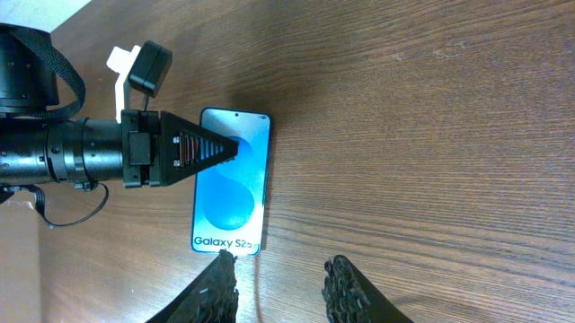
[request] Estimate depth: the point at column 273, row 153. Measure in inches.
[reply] 12.5 in.
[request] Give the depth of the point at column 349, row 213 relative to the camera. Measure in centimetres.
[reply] 26.9 cm.
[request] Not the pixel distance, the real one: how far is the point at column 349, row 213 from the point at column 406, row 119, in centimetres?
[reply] 9.7 cm.
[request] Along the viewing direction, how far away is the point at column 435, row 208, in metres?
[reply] 0.228 m.
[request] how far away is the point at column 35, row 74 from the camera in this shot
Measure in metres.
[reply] 0.222 m.
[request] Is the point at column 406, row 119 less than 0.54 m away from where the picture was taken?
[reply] Yes.
